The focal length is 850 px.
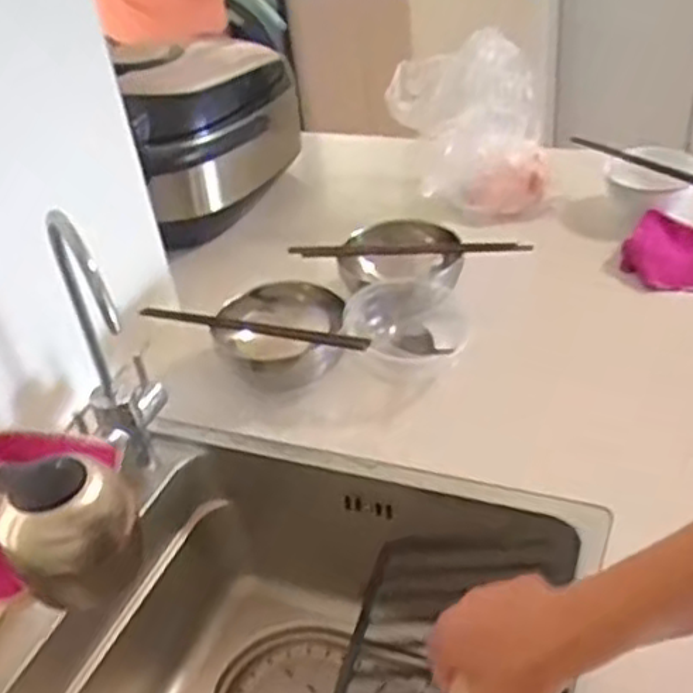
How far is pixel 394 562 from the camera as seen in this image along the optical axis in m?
0.689

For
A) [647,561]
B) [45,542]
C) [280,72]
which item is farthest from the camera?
[280,72]

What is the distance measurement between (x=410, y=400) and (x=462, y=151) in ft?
1.133

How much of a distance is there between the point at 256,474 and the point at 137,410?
12.7 centimetres

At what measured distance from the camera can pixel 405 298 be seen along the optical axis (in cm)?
88.1

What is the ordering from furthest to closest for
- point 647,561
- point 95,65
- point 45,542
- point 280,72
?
1. point 280,72
2. point 95,65
3. point 647,561
4. point 45,542

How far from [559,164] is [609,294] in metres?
0.207

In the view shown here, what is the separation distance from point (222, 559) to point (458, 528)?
0.831ft

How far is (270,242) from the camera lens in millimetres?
1151

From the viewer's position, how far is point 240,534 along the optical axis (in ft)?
2.757

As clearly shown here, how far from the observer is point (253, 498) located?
81.8 cm

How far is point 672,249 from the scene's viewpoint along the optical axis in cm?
91.5

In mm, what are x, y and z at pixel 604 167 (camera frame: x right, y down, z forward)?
(302, -209, 997)

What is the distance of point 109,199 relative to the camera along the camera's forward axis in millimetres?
917

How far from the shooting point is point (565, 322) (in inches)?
35.62

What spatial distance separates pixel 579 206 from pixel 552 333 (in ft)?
0.674

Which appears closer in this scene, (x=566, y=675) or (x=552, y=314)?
(x=566, y=675)

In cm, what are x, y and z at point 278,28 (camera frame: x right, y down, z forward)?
(-18.9, -89.1, 245.1)

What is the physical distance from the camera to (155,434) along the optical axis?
0.826 meters

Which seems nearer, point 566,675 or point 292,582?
point 566,675

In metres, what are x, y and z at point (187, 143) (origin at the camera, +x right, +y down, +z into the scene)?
(-0.182, -0.232, 0.996)

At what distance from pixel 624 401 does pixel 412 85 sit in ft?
1.453
